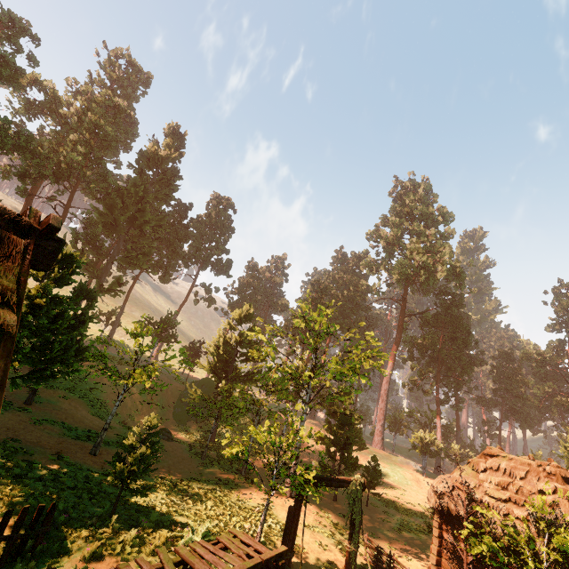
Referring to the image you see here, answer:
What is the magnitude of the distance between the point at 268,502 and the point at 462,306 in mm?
52397

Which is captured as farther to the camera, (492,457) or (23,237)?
(492,457)

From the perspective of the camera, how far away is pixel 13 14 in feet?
88.4

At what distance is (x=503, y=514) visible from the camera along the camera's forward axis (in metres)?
12.0

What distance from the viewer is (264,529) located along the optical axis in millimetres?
13344

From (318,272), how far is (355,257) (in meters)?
18.3

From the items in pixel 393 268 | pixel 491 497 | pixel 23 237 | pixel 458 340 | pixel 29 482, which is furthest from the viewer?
pixel 393 268

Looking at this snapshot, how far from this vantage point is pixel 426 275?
46.8 m

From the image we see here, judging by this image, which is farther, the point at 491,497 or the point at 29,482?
the point at 491,497

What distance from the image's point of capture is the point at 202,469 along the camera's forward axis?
19891mm

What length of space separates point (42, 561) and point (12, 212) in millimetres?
10086

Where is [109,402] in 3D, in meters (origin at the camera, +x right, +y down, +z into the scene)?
(-15.50, 10.45, 25.23)

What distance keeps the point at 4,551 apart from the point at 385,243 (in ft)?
179

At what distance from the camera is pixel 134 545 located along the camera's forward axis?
30.1 feet

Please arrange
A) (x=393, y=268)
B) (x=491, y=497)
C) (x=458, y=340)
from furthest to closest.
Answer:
(x=393, y=268) → (x=458, y=340) → (x=491, y=497)

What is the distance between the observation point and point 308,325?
23.8m

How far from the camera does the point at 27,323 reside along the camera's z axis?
33.3 ft

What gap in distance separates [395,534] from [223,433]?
18056mm

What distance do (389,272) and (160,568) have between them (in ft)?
177

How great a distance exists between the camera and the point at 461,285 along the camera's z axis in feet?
166

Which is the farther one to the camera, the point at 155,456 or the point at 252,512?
the point at 252,512

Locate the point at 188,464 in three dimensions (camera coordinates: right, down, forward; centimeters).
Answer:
(-683, 1276, 2016)

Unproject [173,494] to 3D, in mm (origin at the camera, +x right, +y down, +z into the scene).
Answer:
(-5511, 10468, 14164)
